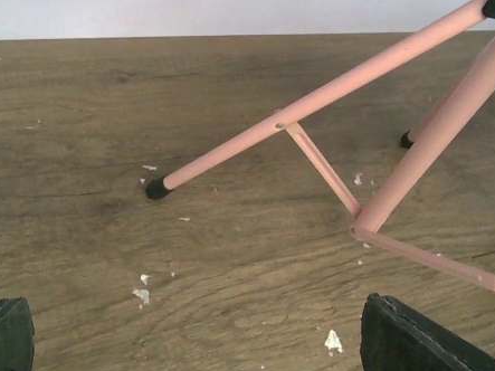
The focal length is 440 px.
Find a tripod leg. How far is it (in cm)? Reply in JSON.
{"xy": [469, 15], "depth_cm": 23.7}
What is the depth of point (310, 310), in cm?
37.9
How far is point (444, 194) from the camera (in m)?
0.50
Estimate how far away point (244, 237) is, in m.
0.42
